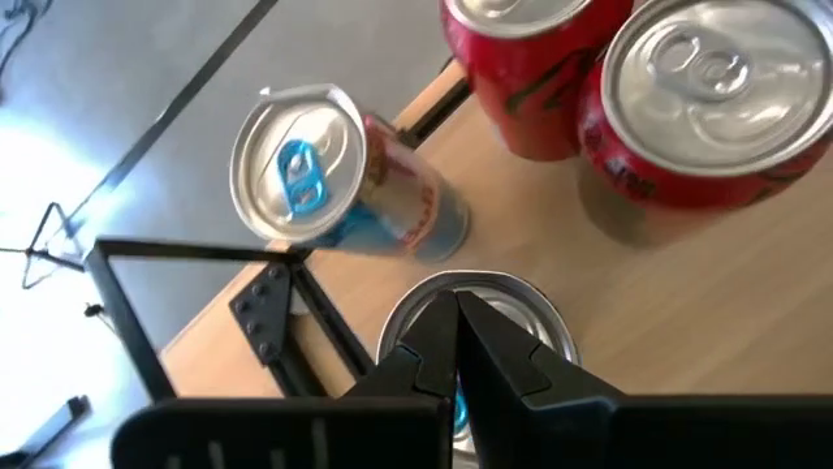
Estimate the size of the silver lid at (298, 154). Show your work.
Actual size ≈ 4.9 cm
Opposite edges: (298, 89), (298, 241)
Size in the image = 241 - 89 = 152 px
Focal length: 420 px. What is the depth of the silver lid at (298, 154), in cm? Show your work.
Depth = focal length · actual size / size in the image = 420 · 4.9 / 152 = 13.5 cm
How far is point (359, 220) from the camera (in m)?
0.132
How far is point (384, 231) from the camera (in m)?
0.151
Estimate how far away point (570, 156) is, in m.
0.227
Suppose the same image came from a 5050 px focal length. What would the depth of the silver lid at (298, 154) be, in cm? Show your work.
Depth = focal length · actual size / size in the image = 5050 · 4.9 / 152 = 162.8 cm
